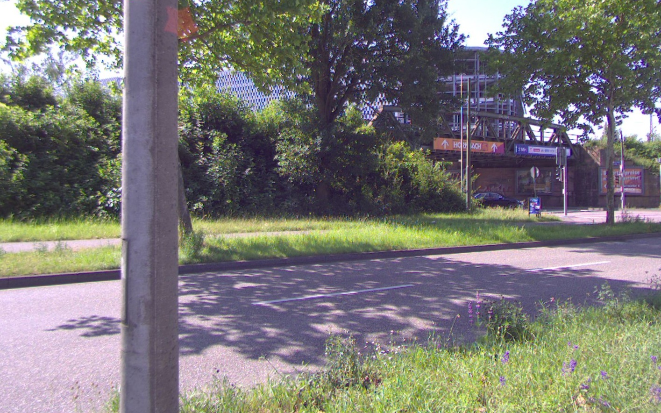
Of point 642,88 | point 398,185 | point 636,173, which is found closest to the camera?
point 642,88

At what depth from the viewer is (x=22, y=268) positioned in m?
7.75

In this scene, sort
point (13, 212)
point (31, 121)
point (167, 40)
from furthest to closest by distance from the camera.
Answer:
1. point (31, 121)
2. point (13, 212)
3. point (167, 40)

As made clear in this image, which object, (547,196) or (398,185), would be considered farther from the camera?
(547,196)

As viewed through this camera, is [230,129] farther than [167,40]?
Yes

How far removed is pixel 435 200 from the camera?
28.4 m

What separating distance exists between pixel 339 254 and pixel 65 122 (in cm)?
1669

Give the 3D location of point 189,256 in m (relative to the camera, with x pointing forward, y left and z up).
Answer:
(9.28, 2.86, -0.96)

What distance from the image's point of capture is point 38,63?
5037 cm

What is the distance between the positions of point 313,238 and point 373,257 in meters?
2.03

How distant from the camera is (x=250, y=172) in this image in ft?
78.0

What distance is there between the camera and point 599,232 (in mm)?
16442

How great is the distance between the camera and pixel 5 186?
57.8 feet

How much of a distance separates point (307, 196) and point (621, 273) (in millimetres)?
17061

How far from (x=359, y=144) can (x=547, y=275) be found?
53.9 feet

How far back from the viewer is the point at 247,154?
2499 cm

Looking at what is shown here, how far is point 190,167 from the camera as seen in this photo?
23.3 m

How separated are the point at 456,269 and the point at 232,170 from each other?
17151mm

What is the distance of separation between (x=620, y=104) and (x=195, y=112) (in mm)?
22481

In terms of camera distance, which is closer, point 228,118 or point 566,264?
point 566,264

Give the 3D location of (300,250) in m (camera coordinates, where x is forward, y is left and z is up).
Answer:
(10.48, 0.69, -0.95)

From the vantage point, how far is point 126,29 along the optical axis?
1.69 meters

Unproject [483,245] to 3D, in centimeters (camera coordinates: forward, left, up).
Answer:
(1325, -433, -107)
